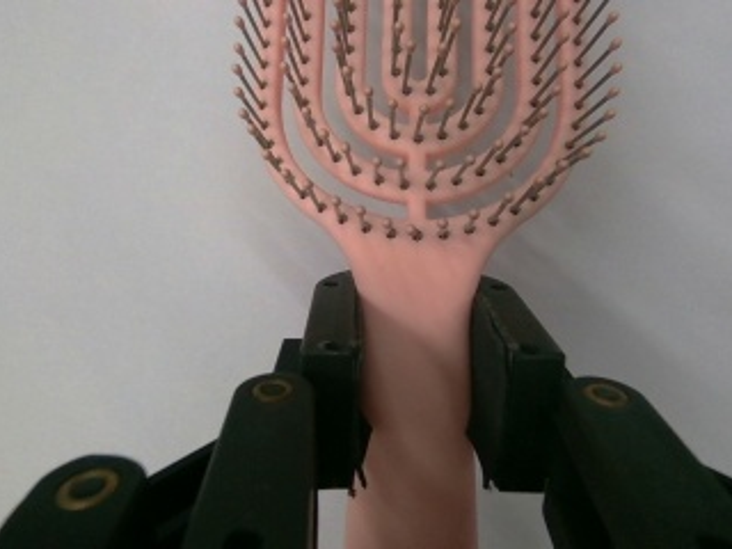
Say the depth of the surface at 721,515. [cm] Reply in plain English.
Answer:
About 4.7 cm from the camera.
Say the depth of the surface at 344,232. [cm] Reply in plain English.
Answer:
About 7.5 cm from the camera.
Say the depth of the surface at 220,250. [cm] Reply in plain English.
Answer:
About 15.7 cm from the camera.
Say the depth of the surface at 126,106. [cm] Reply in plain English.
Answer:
About 16.6 cm from the camera.
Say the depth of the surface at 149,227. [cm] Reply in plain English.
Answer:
About 16.1 cm from the camera.
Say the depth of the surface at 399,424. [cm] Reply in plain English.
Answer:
About 7.8 cm from the camera.
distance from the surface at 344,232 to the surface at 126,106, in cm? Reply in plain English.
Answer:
Around 13.0 cm.
